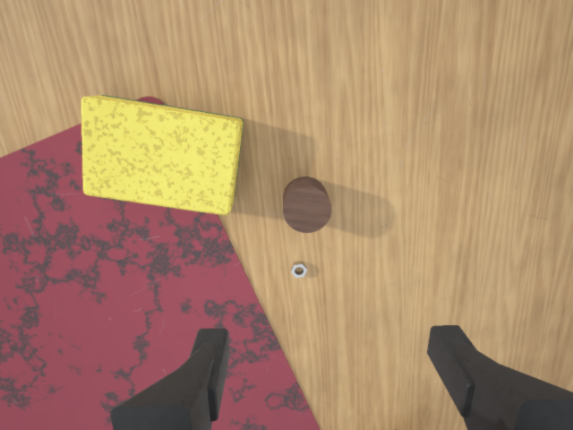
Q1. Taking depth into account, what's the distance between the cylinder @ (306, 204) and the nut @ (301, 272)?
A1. about 0.080 meters

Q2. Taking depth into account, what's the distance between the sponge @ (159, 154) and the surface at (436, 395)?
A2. about 0.368 meters

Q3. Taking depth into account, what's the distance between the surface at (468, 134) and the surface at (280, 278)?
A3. about 0.203 meters

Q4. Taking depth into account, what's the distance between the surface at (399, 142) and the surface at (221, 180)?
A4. about 0.148 meters

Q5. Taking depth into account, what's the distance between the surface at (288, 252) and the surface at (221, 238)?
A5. about 0.061 meters

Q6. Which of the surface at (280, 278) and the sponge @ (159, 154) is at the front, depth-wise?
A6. the sponge @ (159, 154)

